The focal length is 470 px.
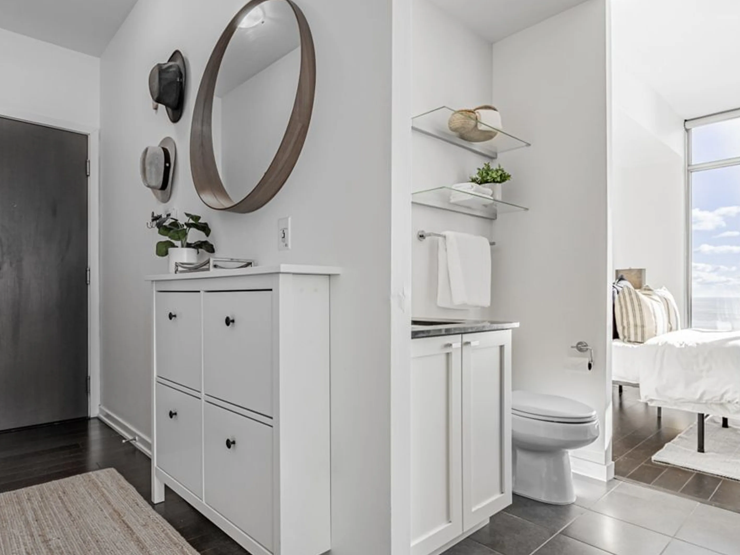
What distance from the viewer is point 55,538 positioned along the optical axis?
158cm

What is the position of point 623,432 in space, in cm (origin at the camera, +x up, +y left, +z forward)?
(-101, -164, 311)

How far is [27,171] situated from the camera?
3.12m

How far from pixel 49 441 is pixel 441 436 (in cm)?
254

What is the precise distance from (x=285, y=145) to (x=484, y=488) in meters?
1.44

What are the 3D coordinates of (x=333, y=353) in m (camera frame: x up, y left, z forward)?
(-0.24, 0.12, 1.42)

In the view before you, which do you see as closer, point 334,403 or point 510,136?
point 334,403

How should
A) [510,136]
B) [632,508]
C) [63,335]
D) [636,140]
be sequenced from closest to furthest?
[632,508]
[510,136]
[63,335]
[636,140]

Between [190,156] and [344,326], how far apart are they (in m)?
1.34

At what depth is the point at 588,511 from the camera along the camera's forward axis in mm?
2007

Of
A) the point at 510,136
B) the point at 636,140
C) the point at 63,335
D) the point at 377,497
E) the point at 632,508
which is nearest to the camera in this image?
the point at 377,497

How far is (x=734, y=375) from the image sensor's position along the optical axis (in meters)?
2.70

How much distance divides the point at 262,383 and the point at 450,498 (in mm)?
764

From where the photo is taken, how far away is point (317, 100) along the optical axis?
1.55 m

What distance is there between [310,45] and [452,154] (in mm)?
1213

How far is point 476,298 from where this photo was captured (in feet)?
8.13

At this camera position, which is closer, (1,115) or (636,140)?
(1,115)

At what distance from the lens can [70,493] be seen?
1953 millimetres

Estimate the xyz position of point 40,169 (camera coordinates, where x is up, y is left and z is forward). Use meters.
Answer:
(0.75, 2.32, 3.17)

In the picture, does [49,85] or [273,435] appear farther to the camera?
[49,85]

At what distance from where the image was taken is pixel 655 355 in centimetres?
305

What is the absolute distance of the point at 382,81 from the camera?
132 centimetres

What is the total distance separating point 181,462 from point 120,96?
2.59 meters
